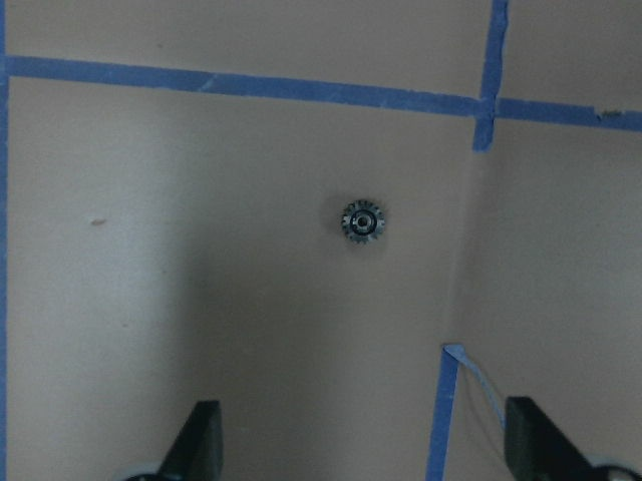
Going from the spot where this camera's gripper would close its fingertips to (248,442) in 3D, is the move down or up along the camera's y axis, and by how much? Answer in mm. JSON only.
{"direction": "down", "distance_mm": 51}

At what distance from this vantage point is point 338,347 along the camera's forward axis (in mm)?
246

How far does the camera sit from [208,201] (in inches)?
9.22

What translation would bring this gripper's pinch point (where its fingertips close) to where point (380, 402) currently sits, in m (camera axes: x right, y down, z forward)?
(0.018, 0.029, 0.090)

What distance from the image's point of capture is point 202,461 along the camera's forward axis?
123 millimetres

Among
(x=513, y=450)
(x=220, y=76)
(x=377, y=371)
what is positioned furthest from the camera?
(x=377, y=371)

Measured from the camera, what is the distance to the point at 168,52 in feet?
0.737

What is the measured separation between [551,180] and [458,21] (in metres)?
0.092

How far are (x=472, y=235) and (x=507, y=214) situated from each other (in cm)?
2.0

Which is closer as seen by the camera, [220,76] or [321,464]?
[220,76]

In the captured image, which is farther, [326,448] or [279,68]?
[326,448]

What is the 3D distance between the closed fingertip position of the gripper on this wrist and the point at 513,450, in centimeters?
4.9

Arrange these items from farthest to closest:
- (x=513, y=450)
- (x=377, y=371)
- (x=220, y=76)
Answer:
(x=377, y=371)
(x=220, y=76)
(x=513, y=450)

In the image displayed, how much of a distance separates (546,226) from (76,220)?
239 mm

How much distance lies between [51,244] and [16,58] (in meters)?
0.091

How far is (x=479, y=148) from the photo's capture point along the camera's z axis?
0.234 meters

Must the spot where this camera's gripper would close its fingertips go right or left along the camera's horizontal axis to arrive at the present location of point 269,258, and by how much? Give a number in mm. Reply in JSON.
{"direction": "left", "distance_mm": 40}

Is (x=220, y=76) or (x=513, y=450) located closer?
(x=513, y=450)

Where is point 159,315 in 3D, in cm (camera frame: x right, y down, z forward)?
(-8.5, 3.8, 24.1)

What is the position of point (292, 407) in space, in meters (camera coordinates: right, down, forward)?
(-0.017, 0.089, 0.250)

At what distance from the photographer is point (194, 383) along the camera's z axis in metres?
0.246

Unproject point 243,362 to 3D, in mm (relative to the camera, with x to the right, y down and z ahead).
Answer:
(-42, 63, 246)

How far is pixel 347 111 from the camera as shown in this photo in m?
0.230

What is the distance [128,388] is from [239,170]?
0.423ft

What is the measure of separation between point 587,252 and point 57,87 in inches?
10.99

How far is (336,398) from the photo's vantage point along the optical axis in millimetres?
250

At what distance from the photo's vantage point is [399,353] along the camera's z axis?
247mm
